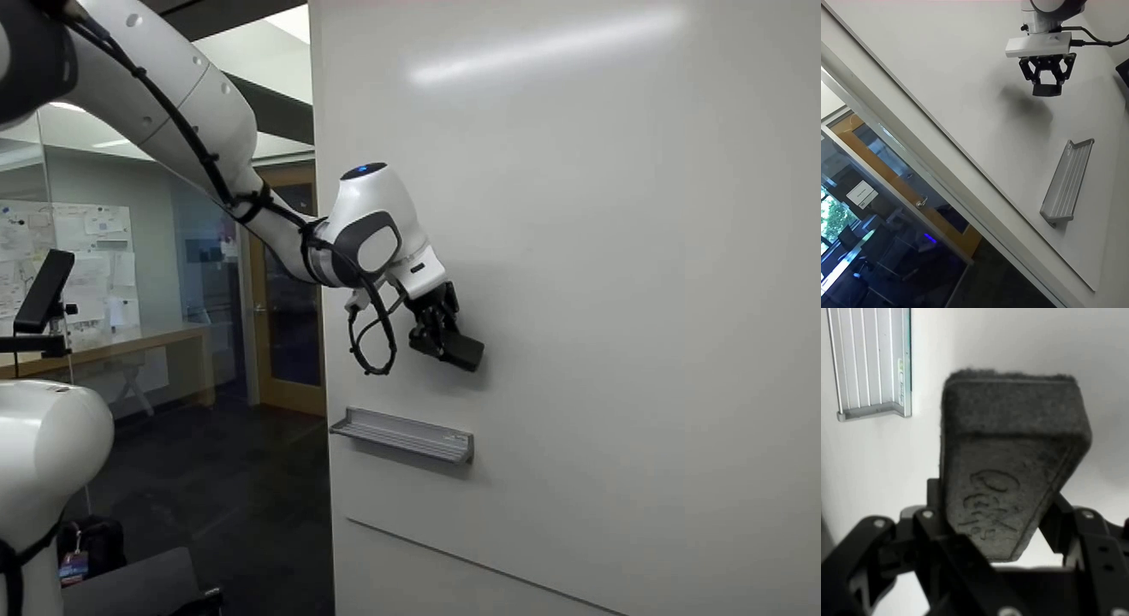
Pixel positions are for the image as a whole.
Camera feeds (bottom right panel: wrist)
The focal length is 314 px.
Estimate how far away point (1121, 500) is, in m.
0.18
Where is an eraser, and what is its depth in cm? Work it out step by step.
Pixel: (1014, 408)
Edges: (939, 465), (1076, 467)
Apparent span = sqrt((1076 - 939)**2 + (467 - 465)**2) = 137 px
Physical span ~ 4.7 cm
Depth = focal length * physical span / apparent span = 314 * 4.7 / 137 = 10.8 cm
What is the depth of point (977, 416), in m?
0.10
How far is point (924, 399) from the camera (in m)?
0.33
